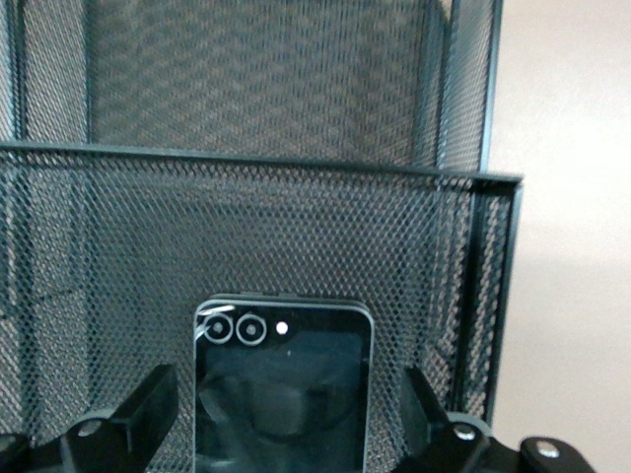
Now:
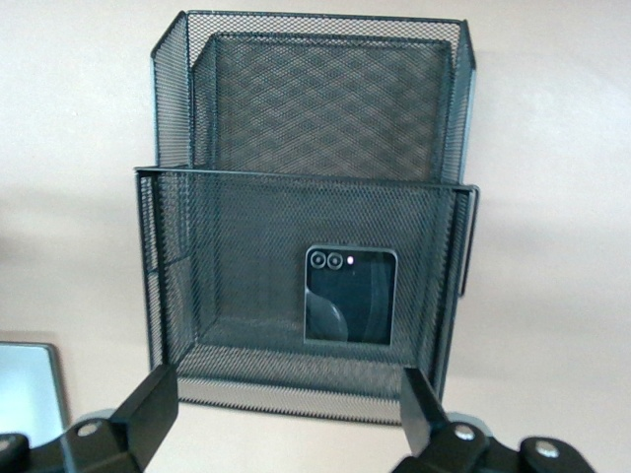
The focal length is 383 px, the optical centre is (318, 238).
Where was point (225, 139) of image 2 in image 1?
[105, 131]
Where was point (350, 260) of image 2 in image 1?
[281, 328]
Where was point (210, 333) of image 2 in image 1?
hidden
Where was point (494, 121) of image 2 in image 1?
[499, 109]
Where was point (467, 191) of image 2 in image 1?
[509, 185]
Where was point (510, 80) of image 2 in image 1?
[519, 51]
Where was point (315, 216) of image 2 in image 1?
[244, 247]
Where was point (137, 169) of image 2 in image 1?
out of view
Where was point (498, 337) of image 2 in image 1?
[515, 421]
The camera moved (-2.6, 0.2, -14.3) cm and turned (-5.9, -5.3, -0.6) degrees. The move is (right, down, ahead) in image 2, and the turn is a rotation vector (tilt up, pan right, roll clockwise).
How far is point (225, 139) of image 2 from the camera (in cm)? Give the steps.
Same point in image 1: (105, 131)
Lens distortion: small
Corrected for the turn = (105, 131) rotated by (5.9, 5.3, 0.6) degrees = (144, 91)
Shift in x = 144 − 225 = -81 px
Pixels from centre = 144 − 318 = -174 px
Depth = (focal length × move right − pixels from centre × move ahead) / shift = (383 × (-2.6) − (-174) × (-14.3)) / (-81) = (-995.8 − 2488.2) / (-81) = -3484 / (-81) = 43.0 cm
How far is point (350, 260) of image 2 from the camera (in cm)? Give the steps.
Same point in image 1: (281, 328)
Lens distortion: small
Corrected for the turn = (281, 328) rotated by (5.9, 5.3, 0.6) degrees = (316, 287)
Shift in x = 316 − 350 = -34 px
Pixels from centre = 316 − 318 = -2 px
Depth = (focal length × move right − pixels from centre × move ahead) / shift = (383 × (-2.6) − (-2) × (-14.3)) / (-34) = (-995.8 − 28.6) / (-34) = -1024.4 / (-34) = 30.1 cm
